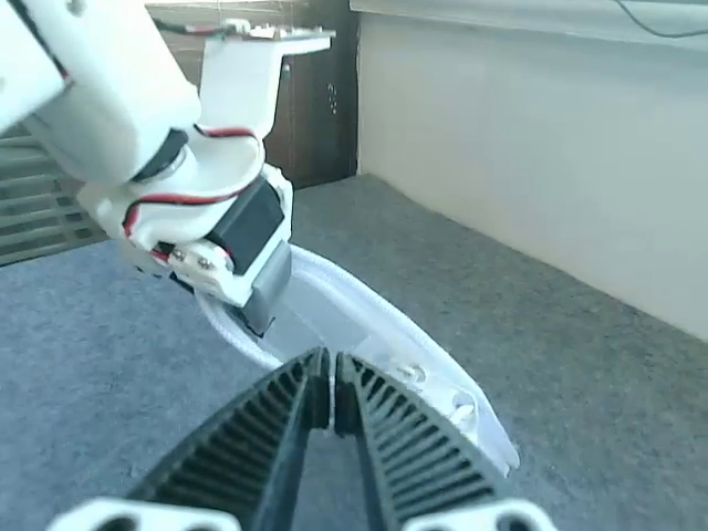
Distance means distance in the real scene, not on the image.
The point at [123, 294] and the point at [542, 251] sit about 45 cm from each other.
The direct distance between the point at [274, 447] and the pale wall seen at [531, 143] works out to 50 cm.
Of the point at [517, 305] and the point at [274, 447], the lower depth value goes to the point at [274, 447].
The distance between the camera and the pale wall seen at [531, 143] comes out to 53 cm.
